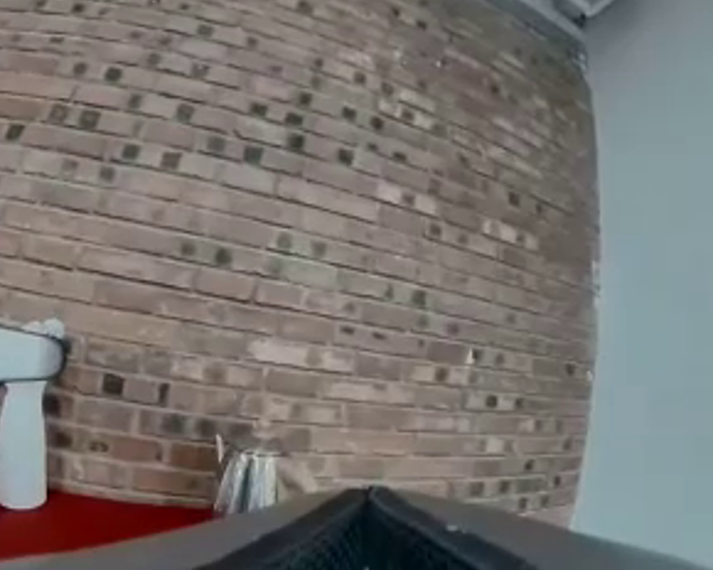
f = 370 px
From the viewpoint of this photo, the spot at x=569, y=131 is 116.0 cm away.
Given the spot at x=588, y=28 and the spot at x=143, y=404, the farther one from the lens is the spot at x=588, y=28.
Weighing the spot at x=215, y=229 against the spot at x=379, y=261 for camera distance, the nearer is the spot at x=215, y=229.
